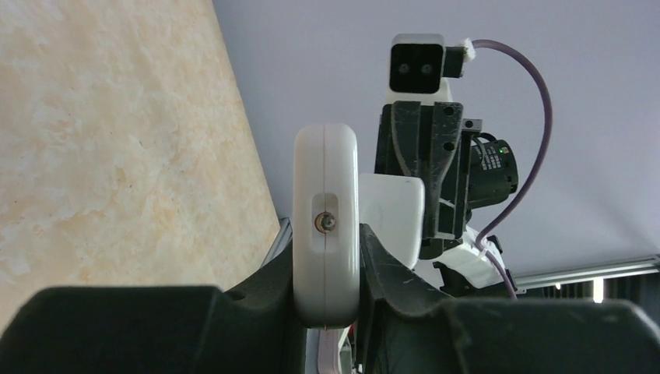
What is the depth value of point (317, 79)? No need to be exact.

79 centimeters.

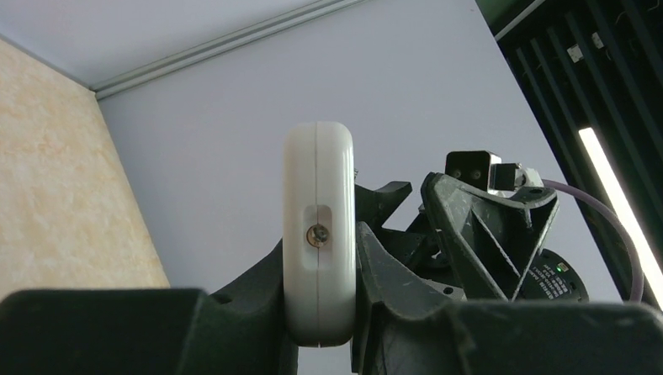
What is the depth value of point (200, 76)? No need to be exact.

85 centimeters.

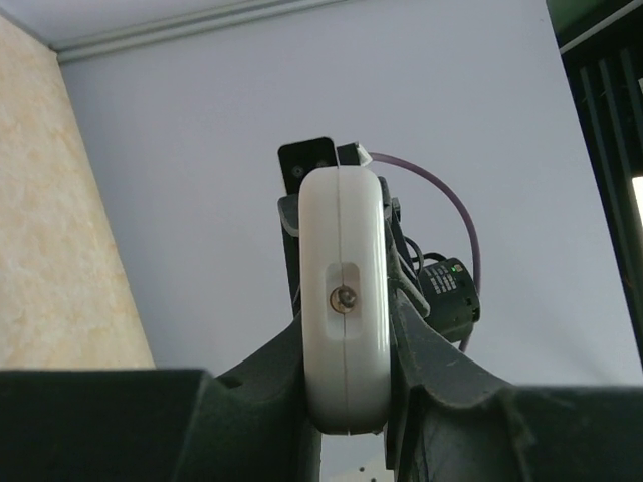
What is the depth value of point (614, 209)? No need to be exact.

234 centimeters.

